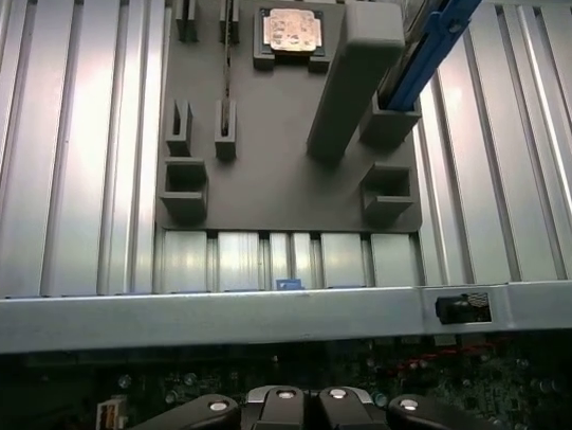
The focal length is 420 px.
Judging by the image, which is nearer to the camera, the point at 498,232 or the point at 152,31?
the point at 498,232

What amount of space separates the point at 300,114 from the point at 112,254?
0.189 meters

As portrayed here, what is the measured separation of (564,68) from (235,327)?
431mm

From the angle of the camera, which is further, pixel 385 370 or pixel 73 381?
pixel 385 370

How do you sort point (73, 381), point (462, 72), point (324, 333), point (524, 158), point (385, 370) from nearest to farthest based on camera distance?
1. point (324, 333)
2. point (73, 381)
3. point (385, 370)
4. point (524, 158)
5. point (462, 72)

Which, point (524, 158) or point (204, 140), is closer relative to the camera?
point (204, 140)

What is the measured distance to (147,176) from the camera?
332 millimetres

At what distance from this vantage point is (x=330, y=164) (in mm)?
345

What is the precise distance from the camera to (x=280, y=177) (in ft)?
1.107

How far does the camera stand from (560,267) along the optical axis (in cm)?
33.9

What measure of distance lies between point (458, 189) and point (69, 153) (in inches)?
12.62

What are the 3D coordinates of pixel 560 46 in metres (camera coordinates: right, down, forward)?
(0.271, -0.167, 0.414)

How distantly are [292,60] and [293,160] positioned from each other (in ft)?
0.317

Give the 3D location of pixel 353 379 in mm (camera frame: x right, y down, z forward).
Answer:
(45, 110, 276)

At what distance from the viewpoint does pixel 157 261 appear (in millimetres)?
312

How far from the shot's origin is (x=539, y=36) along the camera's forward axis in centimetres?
41.7

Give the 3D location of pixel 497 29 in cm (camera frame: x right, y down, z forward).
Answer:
(20.9, -18.3, 41.4)

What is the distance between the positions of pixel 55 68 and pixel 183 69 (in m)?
0.109

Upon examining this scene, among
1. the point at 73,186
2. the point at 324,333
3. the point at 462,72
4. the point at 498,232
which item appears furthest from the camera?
the point at 462,72

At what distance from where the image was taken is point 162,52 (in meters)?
0.371

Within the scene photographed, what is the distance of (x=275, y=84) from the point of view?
36.4cm

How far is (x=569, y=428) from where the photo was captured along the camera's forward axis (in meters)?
0.274

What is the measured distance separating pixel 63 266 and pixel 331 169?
218 mm
